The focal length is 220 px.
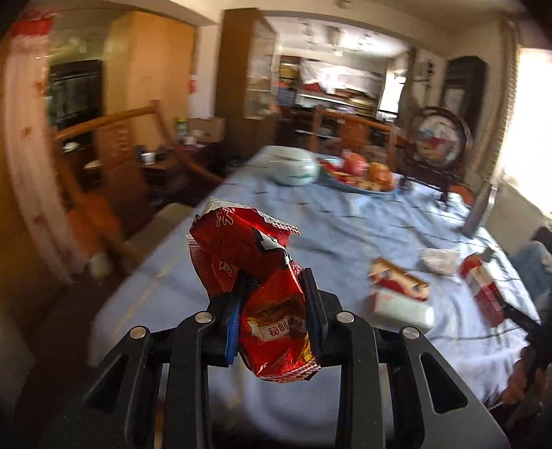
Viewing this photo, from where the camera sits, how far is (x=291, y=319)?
0.317 feet

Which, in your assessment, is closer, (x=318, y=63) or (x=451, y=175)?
(x=451, y=175)

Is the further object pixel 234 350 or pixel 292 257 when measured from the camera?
pixel 292 257

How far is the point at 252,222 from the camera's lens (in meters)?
0.113

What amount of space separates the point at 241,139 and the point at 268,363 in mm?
2545

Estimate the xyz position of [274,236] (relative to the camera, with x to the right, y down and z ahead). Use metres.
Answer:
(-0.001, 0.006, 0.119)

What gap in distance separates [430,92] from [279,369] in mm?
2924

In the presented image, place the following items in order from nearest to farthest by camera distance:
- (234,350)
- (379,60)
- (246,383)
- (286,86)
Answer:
(234,350)
(246,383)
(379,60)
(286,86)

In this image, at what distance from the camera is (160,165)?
5.038ft

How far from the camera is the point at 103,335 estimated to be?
0.171m

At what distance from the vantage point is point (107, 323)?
185 millimetres

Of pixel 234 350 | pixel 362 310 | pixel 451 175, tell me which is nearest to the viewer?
pixel 234 350

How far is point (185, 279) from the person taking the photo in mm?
283

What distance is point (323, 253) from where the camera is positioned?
0.381 m

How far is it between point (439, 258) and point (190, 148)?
2182 millimetres

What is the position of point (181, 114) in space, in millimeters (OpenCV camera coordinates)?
(-1077, -1255, 2111)

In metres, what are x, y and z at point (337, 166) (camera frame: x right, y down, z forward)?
(0.209, -0.197, 0.707)

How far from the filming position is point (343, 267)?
0.355m

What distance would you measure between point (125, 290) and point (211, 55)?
8.657ft

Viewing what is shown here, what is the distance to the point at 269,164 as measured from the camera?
0.601m

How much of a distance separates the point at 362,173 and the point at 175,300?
67.0 centimetres

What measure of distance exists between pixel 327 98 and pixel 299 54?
130.0 centimetres

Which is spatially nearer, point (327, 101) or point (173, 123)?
point (173, 123)
